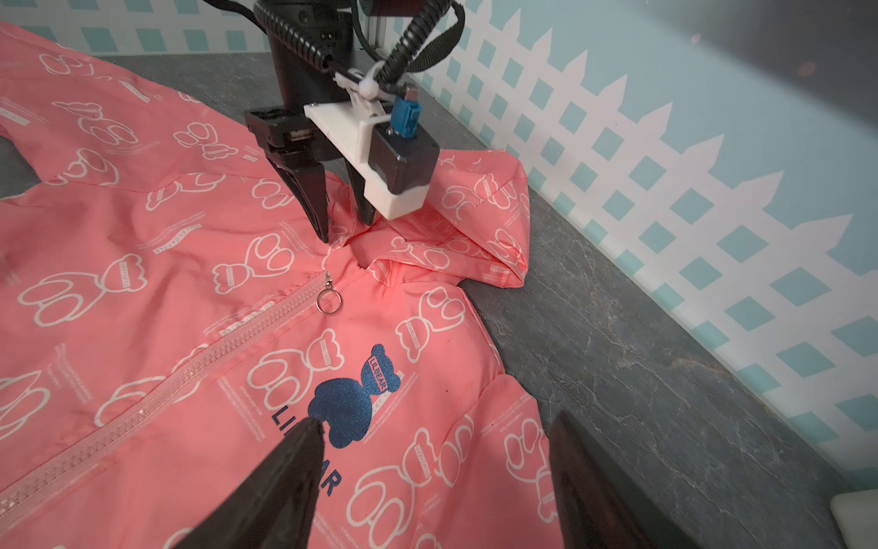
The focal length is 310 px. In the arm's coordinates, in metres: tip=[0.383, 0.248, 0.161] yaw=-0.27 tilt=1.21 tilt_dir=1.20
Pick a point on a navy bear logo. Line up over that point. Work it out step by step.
Navy bear logo: at (351, 409)
Spot straight below the gripper: (378, 504)
Error right in the picture ≈ -0.026 m
Error up in the picture ≈ 0.053 m
Picture right, in the arm's axes = (cos(yaw), sin(yaw)) = (cos(-0.27), sin(-0.27)) = (0.964, -0.267)
Picture up, in the arm's axes = (-sin(yaw), cos(yaw)) = (0.267, 0.964)
Move = error right · picture right + error up · picture up = -0.026 · (0.964, -0.267) + 0.053 · (0.267, 0.964) = (-0.011, 0.058) m
Goal = tip + move = (0.383, 0.248) + (-0.011, 0.058) = (0.372, 0.306) m
Distance to move = √((-0.011)² + 0.058²) = 0.059 m
Already lined up (within 0.02 m)? 0.059 ≥ 0.02, so no
